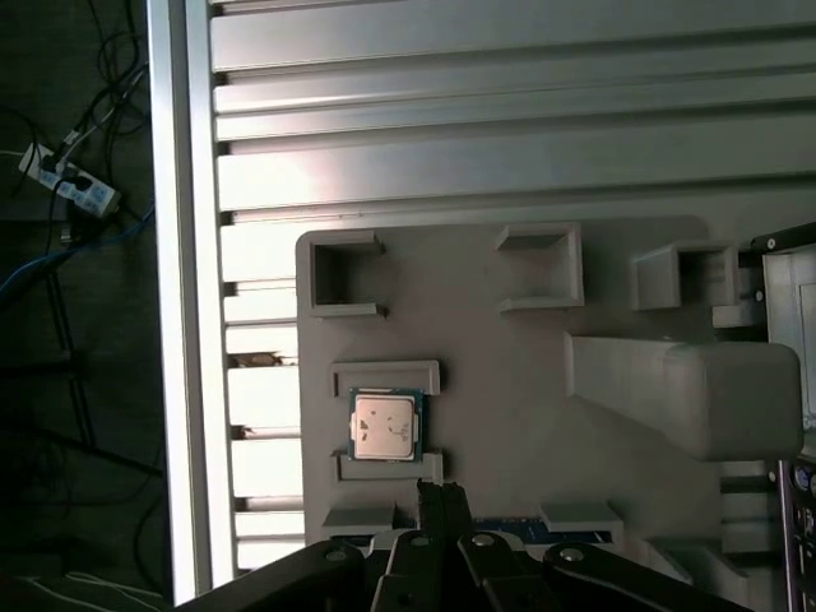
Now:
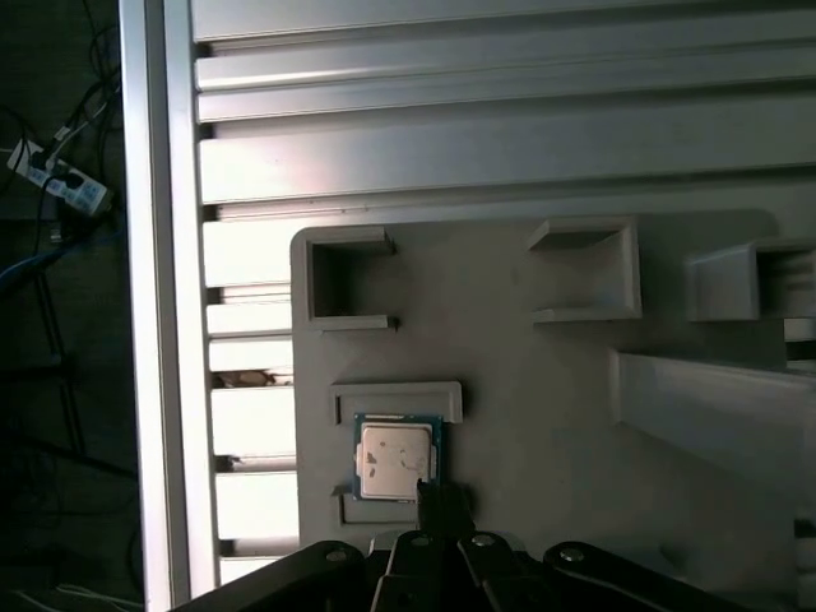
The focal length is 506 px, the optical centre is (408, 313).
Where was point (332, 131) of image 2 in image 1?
[330, 149]
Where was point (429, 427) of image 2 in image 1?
[412, 399]
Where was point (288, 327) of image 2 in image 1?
[294, 315]
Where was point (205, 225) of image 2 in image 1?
[223, 228]
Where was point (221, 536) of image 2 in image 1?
[236, 494]
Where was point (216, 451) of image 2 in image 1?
[231, 422]
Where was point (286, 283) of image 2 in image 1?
[292, 278]
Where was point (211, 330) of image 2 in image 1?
[227, 319]
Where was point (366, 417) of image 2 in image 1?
[359, 390]
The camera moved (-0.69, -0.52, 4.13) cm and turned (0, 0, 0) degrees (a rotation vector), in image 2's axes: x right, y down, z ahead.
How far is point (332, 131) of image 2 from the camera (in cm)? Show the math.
Same point in image 1: (330, 149)
Lens distortion: small
With the camera's turn undone = (330, 149) rotated by (0, 0, 0) degrees = (330, 149)
Parallax in y = 149 - 131 = 18 px
Pixels from centre = 149 - 313 = -164 px
Depth = (focal length * move down - pixels from centre * move ahead) / parallax = (506 * (-0.52) - (-164) * 4.13) / 18 = (-263.12 - (-677.32)) / 18 = 414.2 / 18 = 23.0 cm
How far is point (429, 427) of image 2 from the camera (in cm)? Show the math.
Same point in image 1: (412, 399)
Lens distortion: small
With the camera's turn undone = (412, 399) rotated by (0, 0, 0) degrees = (412, 399)
Parallax in y = 399 - 427 = -28 px
Pixels from centre = 399 - 313 = 86 px
Depth = (focal length * move down - pixels from centre * move ahead) / parallax = (506 * (-0.52) - 86 * 4.13) / (-28) = (-263.12 - 355.18) / (-28) = -618.3 / (-28) = 22.1 cm
